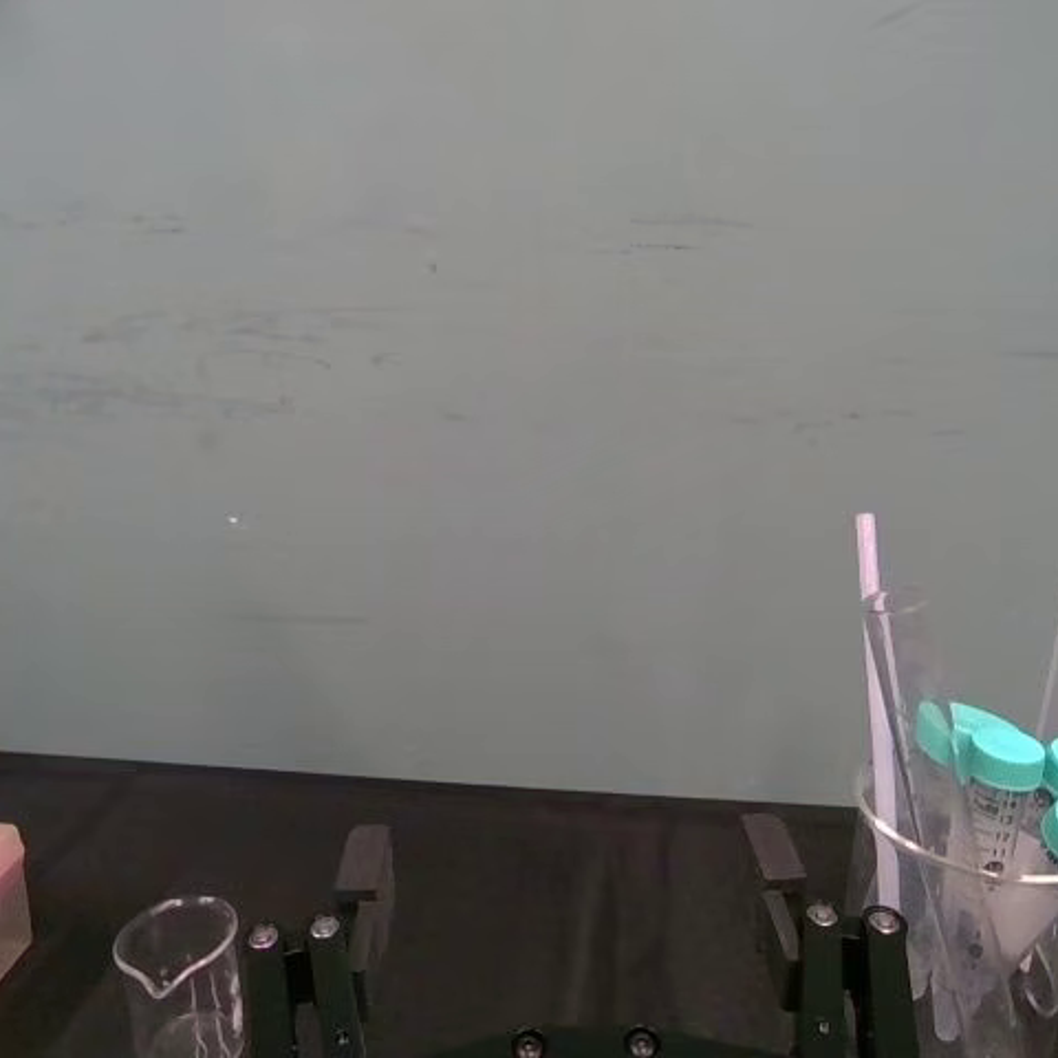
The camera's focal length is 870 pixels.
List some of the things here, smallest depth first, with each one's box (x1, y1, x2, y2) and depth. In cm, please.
1. clear test tube: [959, 725, 1047, 873]; 26.3 cm
2. clear test tube: [908, 699, 961, 1040]; 27.1 cm
3. clear test tube: [866, 591, 1023, 1056]; 28.8 cm
4. small glass beaker: [112, 897, 245, 1058]; 30.0 cm
5. white stick: [855, 514, 899, 908]; 32.4 cm

